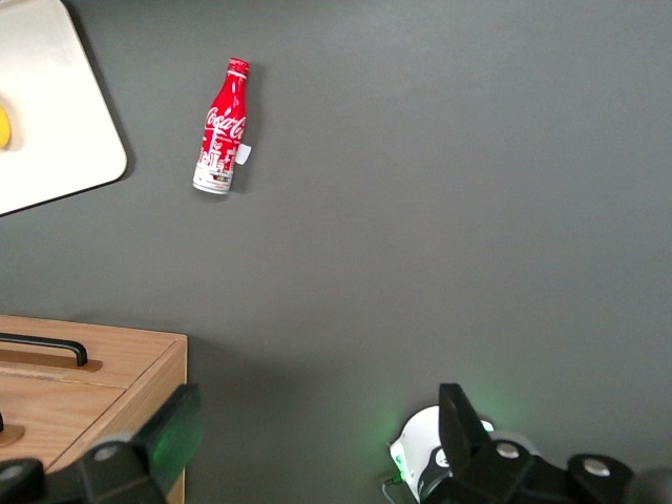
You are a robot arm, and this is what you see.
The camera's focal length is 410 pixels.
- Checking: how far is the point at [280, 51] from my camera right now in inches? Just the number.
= 22.4
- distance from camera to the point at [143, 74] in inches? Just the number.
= 23.0
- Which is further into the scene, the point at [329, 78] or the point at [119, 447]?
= point at [329, 78]
